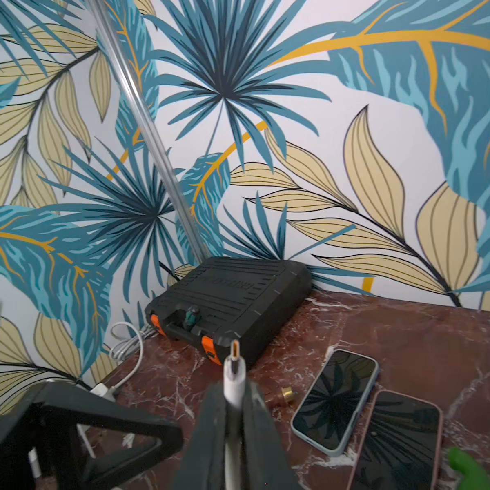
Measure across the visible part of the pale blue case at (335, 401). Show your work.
Real span ≈ 14.9 cm
Opposite edges: (312, 445), (361, 355)
Span in the image = √((361 − 312)² + (445 − 355)²) = 102 px
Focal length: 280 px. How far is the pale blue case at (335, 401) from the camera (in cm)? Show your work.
Depth = focal length × real span ÷ span in the image = 280 × 14.9 ÷ 102 = 40.9 cm
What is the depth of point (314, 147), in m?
0.530
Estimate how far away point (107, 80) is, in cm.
74.5
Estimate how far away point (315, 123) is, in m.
0.509
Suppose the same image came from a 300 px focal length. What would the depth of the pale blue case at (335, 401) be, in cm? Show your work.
Depth = focal length × real span ÷ span in the image = 300 × 14.9 ÷ 102 = 43.8 cm
